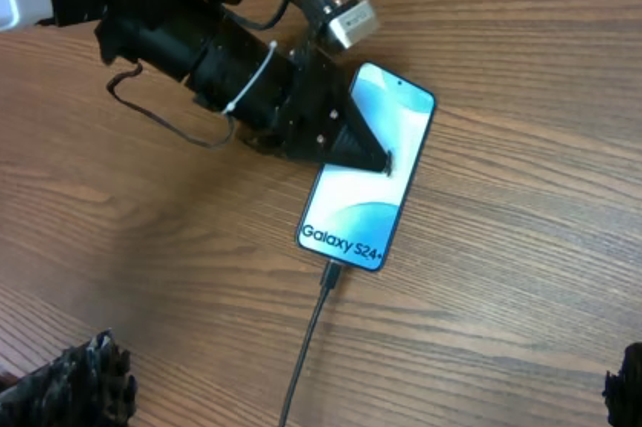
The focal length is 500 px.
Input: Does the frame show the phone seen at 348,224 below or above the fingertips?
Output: above
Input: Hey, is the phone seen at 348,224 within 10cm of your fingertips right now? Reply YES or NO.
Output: NO
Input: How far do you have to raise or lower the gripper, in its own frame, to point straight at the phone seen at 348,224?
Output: down: 12.8cm
